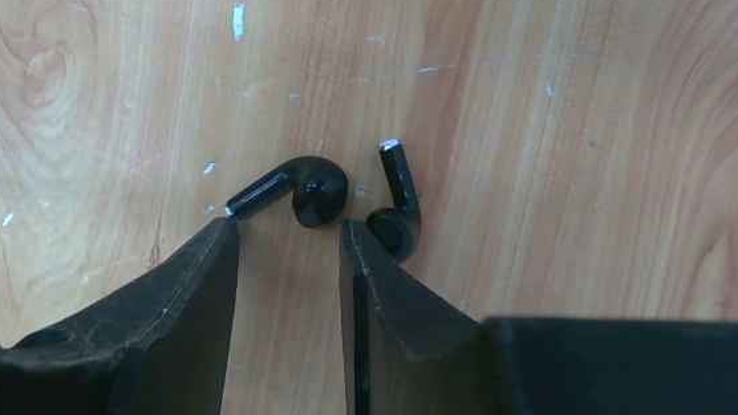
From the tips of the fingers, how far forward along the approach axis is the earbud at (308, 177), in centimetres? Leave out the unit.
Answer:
1.1
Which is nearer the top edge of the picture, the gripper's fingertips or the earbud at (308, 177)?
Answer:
The earbud at (308, 177)
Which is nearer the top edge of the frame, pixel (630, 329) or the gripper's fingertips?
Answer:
The gripper's fingertips
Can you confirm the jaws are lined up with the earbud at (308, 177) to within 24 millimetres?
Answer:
Yes
